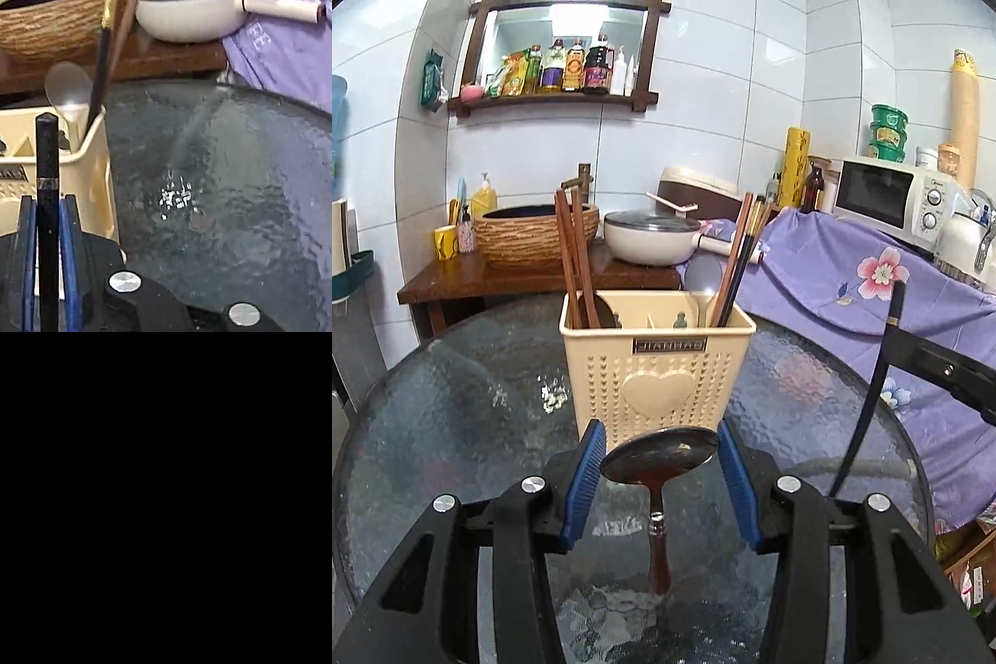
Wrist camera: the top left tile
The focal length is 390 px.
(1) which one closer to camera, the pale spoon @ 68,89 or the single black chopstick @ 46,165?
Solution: Depth-wise, of the pale spoon @ 68,89 and the single black chopstick @ 46,165, the nearer is the single black chopstick.
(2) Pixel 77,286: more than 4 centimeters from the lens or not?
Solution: Yes
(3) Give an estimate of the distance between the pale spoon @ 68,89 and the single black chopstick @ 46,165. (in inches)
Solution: From the pale spoon @ 68,89 to the single black chopstick @ 46,165 it is 6.8 inches.
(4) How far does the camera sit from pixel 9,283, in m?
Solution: Pixel 9,283 appears at a camera distance of 0.078 meters.
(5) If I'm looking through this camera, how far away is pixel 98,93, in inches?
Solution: From the viewpoint of this photo, pixel 98,93 is 10.4 inches away.
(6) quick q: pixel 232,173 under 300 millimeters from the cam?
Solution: No
